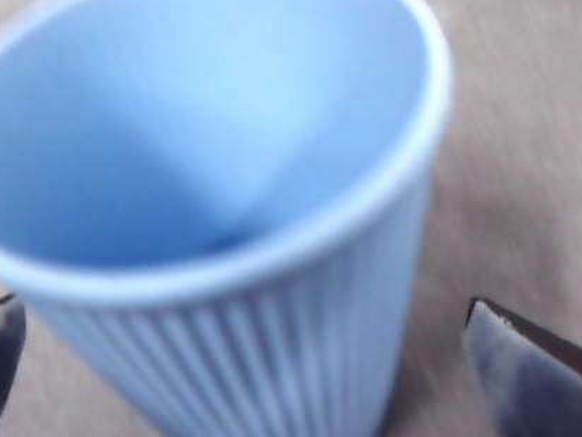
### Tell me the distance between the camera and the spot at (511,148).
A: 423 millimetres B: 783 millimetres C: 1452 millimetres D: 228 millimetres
D: 228 millimetres

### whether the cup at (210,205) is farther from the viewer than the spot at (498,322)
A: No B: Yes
B: Yes

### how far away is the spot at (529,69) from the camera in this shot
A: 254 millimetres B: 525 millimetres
A: 254 millimetres

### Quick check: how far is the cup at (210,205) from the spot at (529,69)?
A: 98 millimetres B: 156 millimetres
B: 156 millimetres

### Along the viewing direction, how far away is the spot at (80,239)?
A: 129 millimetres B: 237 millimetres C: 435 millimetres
A: 129 millimetres

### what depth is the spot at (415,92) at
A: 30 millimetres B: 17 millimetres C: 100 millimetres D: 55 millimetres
C: 100 millimetres

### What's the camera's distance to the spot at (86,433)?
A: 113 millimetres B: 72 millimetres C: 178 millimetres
C: 178 millimetres

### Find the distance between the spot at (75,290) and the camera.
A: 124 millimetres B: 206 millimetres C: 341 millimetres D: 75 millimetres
D: 75 millimetres

